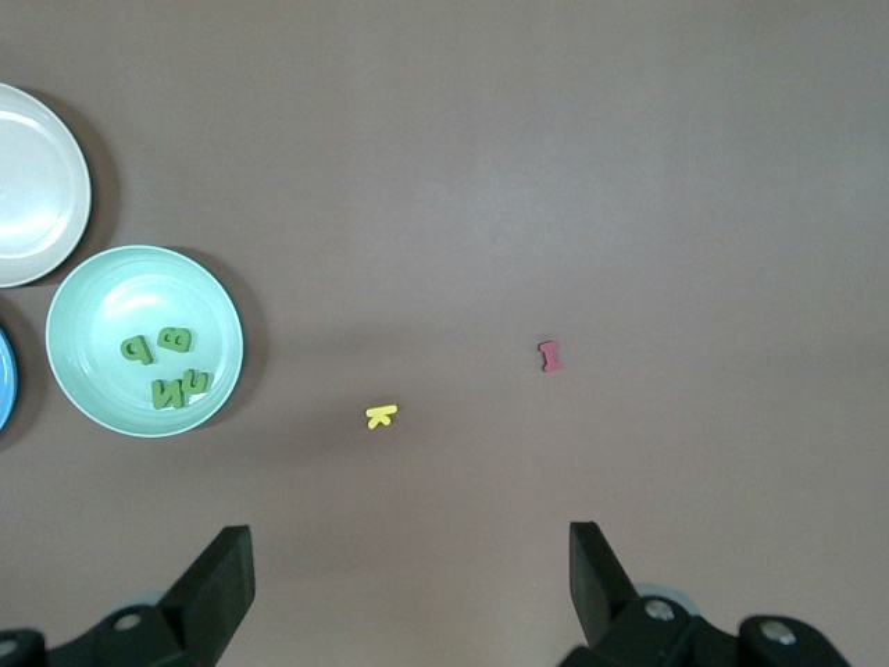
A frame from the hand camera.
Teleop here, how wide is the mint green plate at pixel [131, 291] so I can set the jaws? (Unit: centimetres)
19.5

